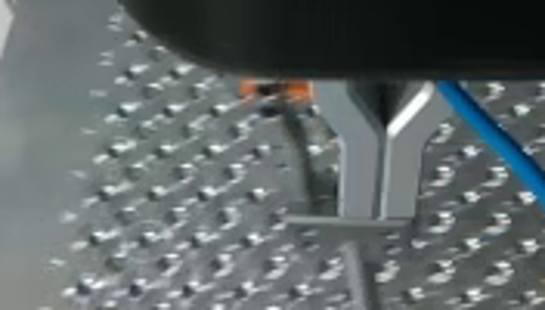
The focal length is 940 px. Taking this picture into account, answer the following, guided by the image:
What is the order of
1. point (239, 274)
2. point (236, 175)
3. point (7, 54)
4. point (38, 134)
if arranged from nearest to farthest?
1. point (239, 274)
2. point (236, 175)
3. point (38, 134)
4. point (7, 54)

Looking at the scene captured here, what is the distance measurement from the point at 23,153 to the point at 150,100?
0.055 metres

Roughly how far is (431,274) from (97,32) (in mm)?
185

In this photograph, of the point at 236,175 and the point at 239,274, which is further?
the point at 236,175

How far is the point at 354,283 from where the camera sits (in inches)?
9.72

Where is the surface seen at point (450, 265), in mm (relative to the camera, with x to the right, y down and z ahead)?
(64, 39, 334)

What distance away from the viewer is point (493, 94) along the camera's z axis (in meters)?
0.370

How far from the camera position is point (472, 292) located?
0.327m

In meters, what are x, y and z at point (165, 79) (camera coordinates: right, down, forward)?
(-0.045, -0.032, 0.398)

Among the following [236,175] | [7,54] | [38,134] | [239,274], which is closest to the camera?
[239,274]

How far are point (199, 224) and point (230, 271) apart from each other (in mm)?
24

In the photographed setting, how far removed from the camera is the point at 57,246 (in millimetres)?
363

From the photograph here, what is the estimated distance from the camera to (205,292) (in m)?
0.342

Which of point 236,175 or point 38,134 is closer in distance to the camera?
point 236,175

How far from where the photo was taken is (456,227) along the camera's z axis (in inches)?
13.37

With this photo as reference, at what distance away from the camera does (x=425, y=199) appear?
1.143ft

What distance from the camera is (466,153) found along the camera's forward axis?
358mm

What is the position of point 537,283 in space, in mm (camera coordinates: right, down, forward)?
(92, 45, 324)

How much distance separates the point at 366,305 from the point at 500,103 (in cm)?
14.1

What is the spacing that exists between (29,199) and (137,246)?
0.051 meters

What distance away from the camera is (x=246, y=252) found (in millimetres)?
348

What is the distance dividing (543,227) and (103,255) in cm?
16.3
